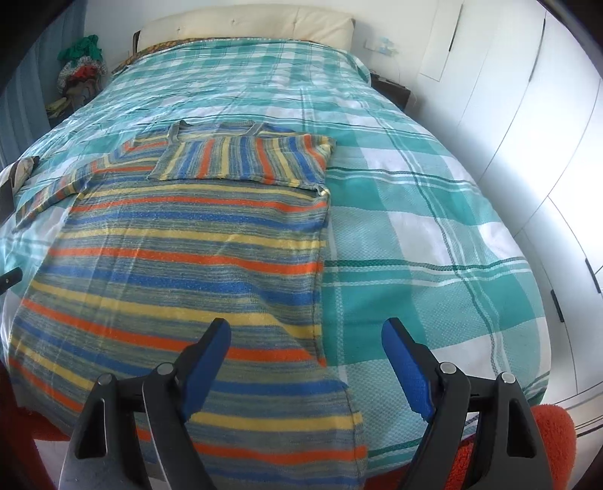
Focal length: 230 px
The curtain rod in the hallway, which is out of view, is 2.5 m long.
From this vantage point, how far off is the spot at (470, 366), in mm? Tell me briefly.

The camera is 151mm from the spot at (470, 366).

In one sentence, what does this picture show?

A long-sleeved striped garment is laid out with its top part folded over on a bed with a checked cover, with black and blue gripper fingers in the foreground and white cabinets to the right.

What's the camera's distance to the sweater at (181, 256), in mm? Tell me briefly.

It's roughly 187mm from the lens.

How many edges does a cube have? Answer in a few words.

Twelve edges

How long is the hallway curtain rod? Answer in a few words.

2.5 m

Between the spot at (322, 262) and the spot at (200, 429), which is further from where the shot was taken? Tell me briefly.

The spot at (322, 262) sits farther back.

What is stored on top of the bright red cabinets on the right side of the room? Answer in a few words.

The cabinets are white, not red.

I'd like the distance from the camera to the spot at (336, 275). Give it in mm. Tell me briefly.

205mm.

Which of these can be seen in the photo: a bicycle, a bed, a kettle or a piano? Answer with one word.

Bed

